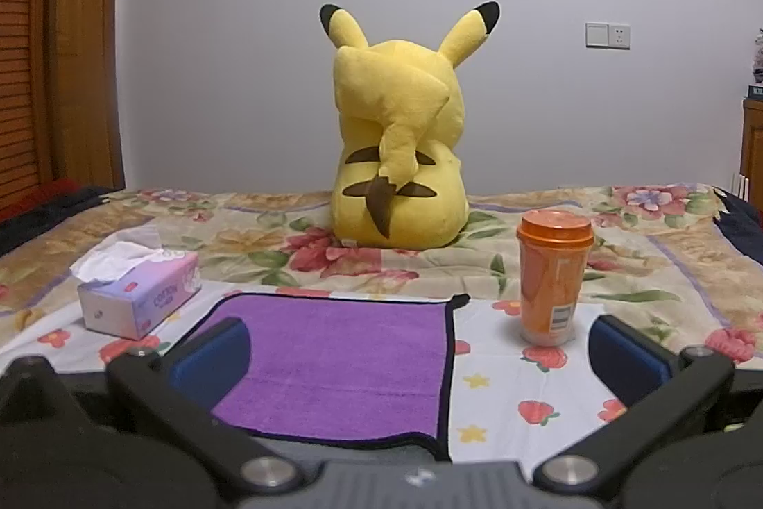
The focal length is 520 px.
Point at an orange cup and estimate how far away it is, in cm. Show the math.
Location: (556, 241)
Edge pixels: (520, 277), (583, 277)
Span in pixels = 583 - 520 = 63 px
Physical span ≈ 6.4 cm
Depth = focal length * physical span / span in pixels = 520 * 6.4 / 63 = 52.8 cm
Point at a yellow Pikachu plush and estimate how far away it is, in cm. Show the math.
Location: (398, 194)
Edge pixels: (410, 41), (413, 248)
Span in pixels = sqrt((413 - 410)^2 + (248 - 41)^2) = 207 px
Physical span ≈ 35.3 cm
Depth = focal length * physical span / span in pixels = 520 * 35.3 / 207 = 88.7 cm
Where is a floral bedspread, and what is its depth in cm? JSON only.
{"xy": [664, 269], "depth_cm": 73.9}
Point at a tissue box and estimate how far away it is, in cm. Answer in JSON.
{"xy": [128, 307], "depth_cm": 48.4}
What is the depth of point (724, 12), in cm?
160.5
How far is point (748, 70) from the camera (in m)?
1.648
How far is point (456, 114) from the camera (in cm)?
89.9
